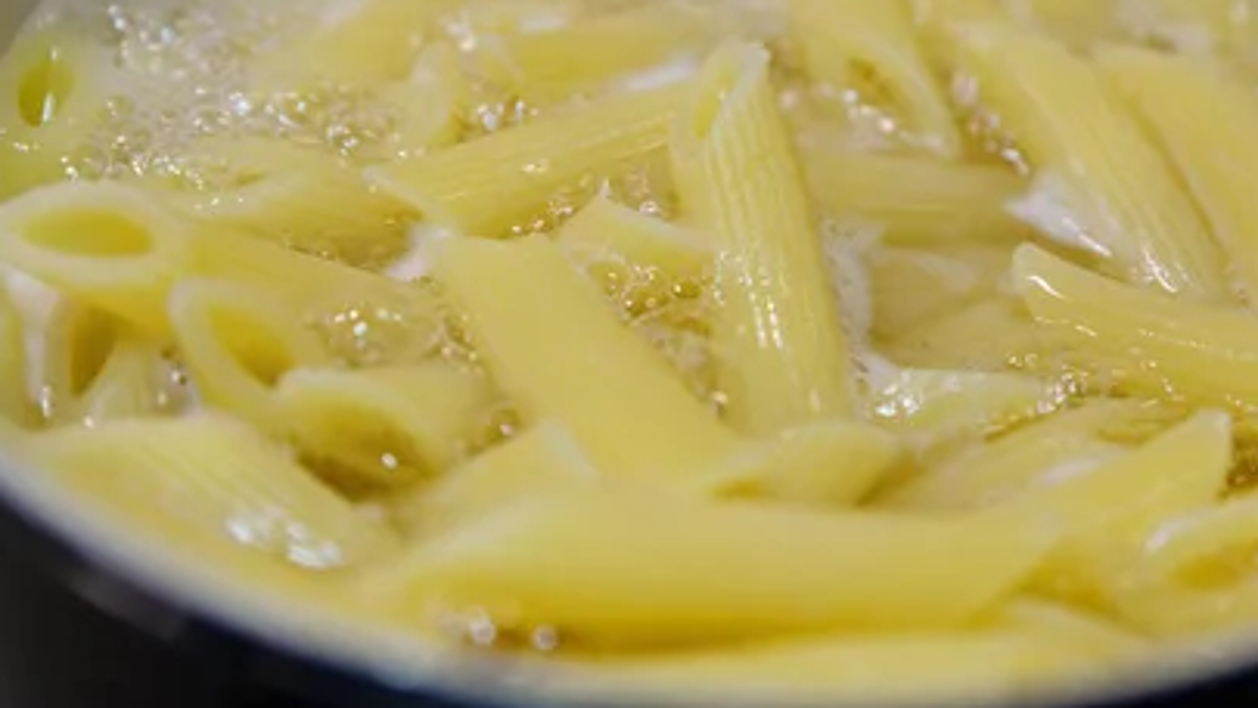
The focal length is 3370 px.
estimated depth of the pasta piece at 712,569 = 25 centimeters
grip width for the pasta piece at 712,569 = 1 centimeter
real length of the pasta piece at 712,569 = 5 centimeters
